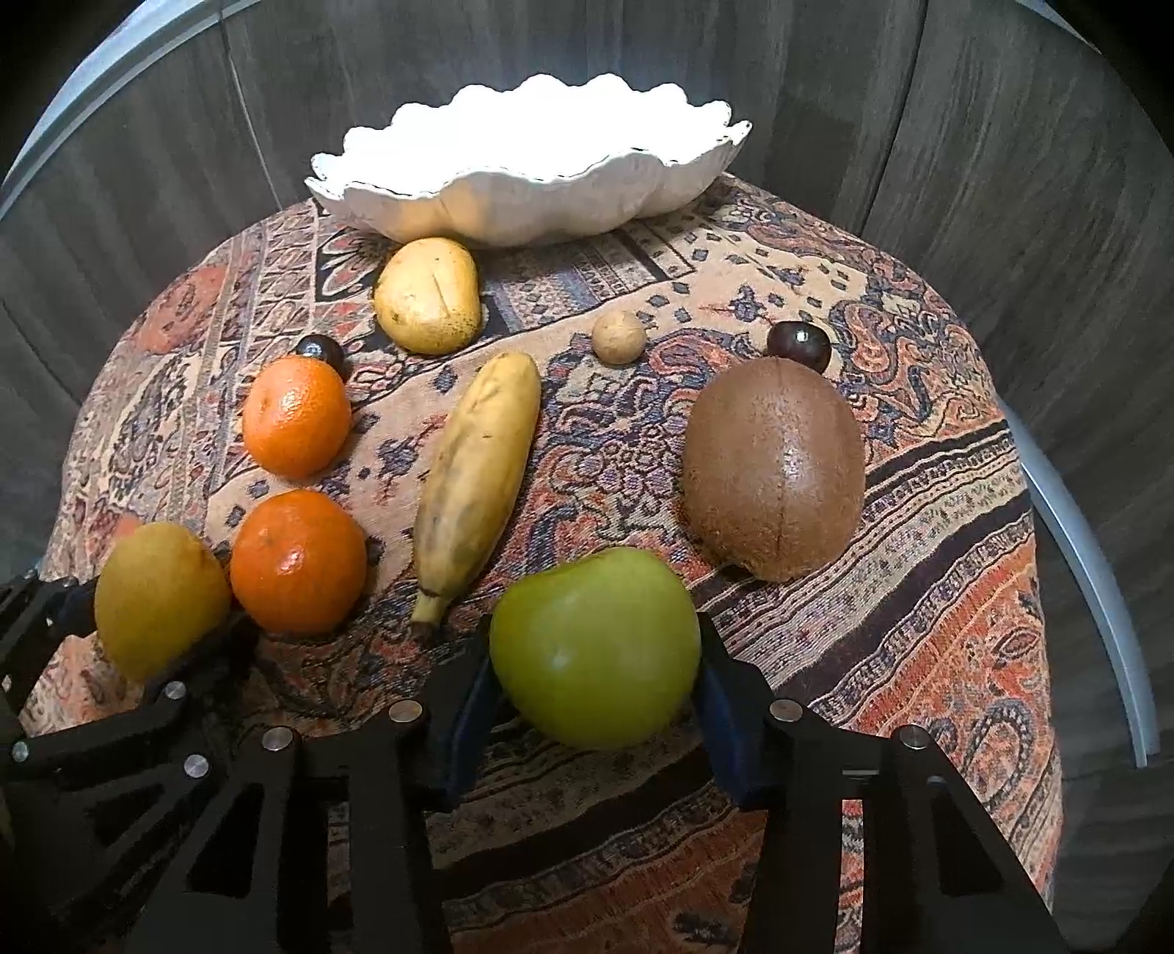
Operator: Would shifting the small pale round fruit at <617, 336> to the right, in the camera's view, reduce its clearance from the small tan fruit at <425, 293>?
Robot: No.
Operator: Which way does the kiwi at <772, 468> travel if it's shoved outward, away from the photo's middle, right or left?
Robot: Right.
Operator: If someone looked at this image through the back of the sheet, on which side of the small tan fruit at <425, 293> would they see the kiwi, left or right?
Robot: Left.
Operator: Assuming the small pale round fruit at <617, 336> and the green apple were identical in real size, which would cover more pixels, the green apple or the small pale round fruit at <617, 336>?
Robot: The green apple.
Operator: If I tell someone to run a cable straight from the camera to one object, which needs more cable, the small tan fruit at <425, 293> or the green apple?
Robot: The small tan fruit.
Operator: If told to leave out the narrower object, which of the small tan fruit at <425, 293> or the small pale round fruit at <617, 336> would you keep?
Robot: The small tan fruit.
